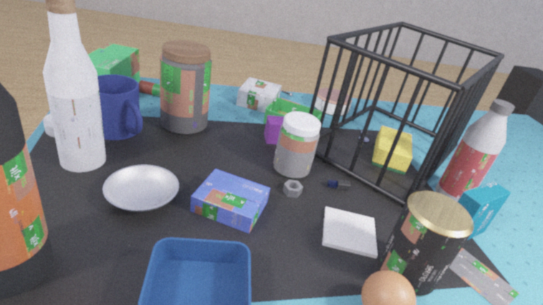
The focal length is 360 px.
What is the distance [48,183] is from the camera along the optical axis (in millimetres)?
489

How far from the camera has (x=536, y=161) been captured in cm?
79.2

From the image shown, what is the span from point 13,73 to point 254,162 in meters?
2.285

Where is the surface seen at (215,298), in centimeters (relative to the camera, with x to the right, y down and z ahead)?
(-6.0, 15.5, 38.3)

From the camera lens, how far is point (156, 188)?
1.670 ft

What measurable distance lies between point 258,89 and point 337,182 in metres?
0.297

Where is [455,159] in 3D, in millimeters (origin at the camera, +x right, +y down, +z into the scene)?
(302, 11, 580)

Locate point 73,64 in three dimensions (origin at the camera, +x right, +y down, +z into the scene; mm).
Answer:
(-240, -107, 442)

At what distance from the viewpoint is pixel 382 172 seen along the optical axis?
57.2 cm

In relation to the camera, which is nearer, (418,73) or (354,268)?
(354,268)

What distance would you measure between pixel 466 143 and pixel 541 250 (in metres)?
0.197

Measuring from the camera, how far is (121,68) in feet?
2.279

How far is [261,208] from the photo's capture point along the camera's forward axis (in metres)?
0.503

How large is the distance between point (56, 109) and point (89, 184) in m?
0.108

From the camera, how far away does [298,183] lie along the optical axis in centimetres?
55.6

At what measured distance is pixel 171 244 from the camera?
1.316 ft

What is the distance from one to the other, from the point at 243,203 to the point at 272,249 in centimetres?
7.0

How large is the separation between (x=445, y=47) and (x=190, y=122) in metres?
0.530

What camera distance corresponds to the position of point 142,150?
58.4 centimetres
